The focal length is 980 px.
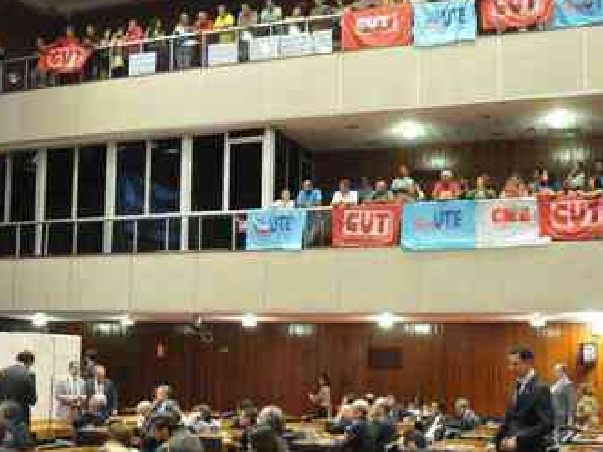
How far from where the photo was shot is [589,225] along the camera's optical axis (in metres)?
14.4

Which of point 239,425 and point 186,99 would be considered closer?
point 239,425

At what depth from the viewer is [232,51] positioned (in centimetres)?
1724

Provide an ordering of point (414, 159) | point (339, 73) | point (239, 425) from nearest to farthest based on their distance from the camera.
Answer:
point (239, 425) < point (339, 73) < point (414, 159)

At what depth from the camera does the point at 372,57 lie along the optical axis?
16.2m

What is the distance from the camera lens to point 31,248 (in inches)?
724

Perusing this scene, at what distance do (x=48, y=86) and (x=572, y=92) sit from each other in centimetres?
953

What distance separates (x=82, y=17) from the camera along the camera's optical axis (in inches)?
843

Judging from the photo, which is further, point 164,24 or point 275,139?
point 164,24

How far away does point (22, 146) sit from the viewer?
18.8m

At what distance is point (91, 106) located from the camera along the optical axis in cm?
1808

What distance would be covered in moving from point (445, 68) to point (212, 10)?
6617mm

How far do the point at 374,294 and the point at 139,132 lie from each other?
550 cm

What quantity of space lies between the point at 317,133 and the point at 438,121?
2.23 meters

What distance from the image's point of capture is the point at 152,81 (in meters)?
17.7

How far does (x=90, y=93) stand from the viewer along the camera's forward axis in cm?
1811

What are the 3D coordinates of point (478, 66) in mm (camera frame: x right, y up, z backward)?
(2717, 2456, -15655)

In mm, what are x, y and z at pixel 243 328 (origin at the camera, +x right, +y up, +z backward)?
(-1173, -2068, -19486)

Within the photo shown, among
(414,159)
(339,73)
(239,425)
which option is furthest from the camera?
(414,159)

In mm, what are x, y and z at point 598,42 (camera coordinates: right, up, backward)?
(4364, 2687, -15109)

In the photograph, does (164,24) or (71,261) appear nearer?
(71,261)

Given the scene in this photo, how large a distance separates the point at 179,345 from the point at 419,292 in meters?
6.47

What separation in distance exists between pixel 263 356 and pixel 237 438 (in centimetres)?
858
